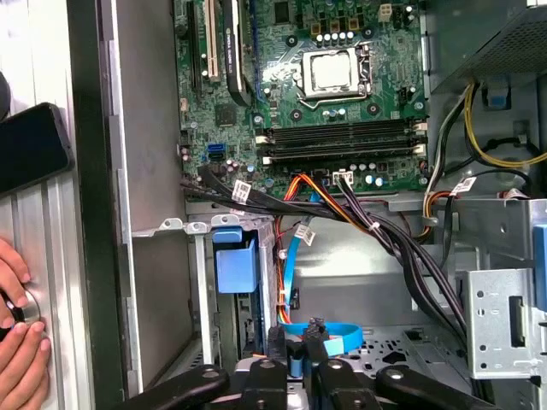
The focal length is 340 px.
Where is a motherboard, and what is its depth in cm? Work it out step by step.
Location: (295, 87)
Edges: (179, 99), (424, 95)
Span in pixels = sqrt((424 - 179)^2 + (99 - 95)^2) = 245 px
Actual span ≈ 24.1 cm
Distance = focal length * actual span / span in pixels = 340 * 24.1 / 245 = 33.4 cm
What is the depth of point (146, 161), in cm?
27.6
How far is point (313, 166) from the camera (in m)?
0.332
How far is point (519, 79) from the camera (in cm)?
30.7
